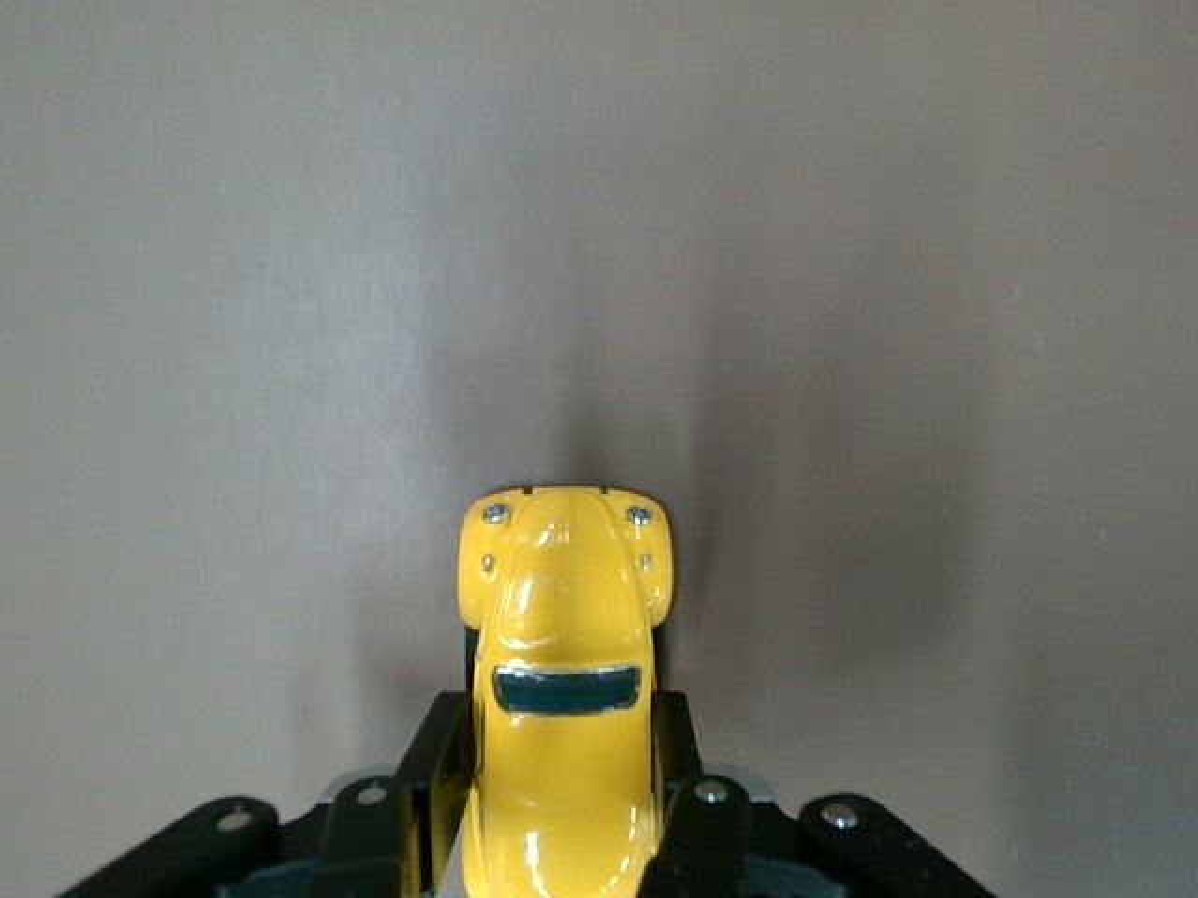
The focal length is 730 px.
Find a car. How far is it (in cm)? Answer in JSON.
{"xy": [564, 565], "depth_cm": 14.8}
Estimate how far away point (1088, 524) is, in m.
0.180
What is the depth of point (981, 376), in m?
0.175
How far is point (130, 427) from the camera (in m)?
0.162
